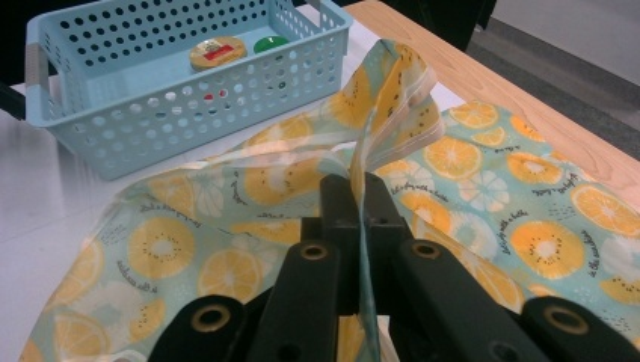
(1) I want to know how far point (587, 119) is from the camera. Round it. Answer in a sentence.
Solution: The distance between the lens and point (587, 119) is 1.23 m.
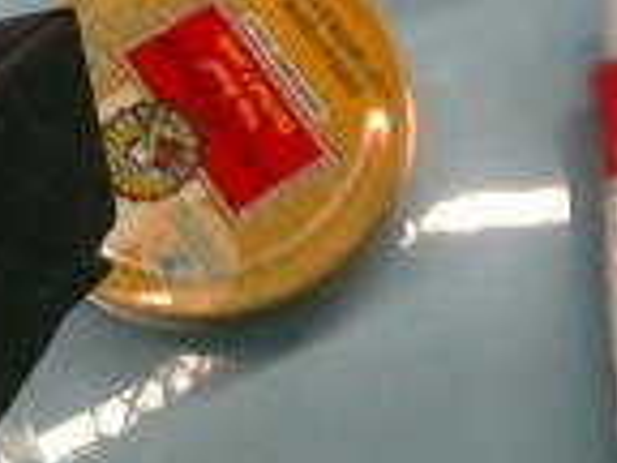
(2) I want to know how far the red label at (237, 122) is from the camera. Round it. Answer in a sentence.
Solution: The distance between the lens and the red label at (237, 122) is 0.16 m.
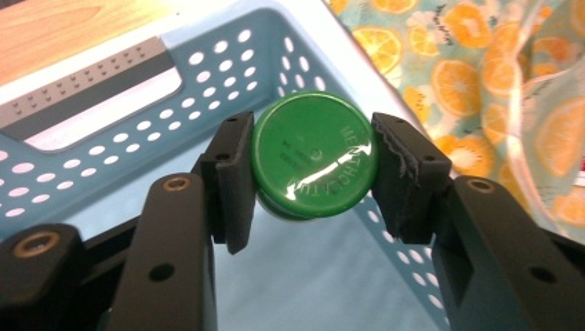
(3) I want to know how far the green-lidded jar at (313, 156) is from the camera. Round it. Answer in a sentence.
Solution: The distance between the lens and the green-lidded jar at (313, 156) is 0.09 m.
